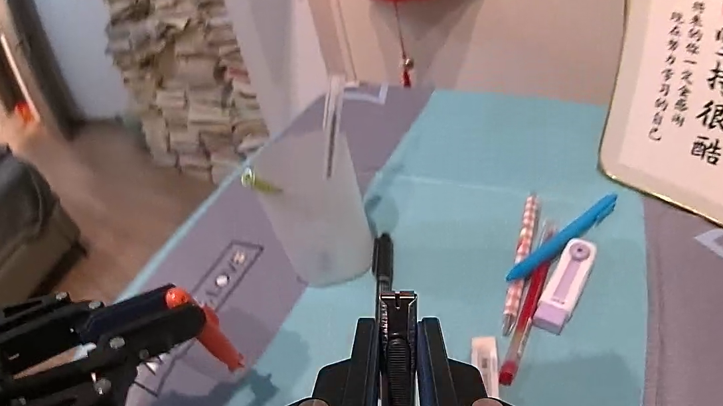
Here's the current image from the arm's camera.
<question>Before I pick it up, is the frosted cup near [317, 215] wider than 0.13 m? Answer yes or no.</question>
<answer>no</answer>
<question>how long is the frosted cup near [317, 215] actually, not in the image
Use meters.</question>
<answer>about 0.114 m</answer>
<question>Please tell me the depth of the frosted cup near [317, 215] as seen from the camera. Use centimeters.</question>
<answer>about 26.1 cm</answer>
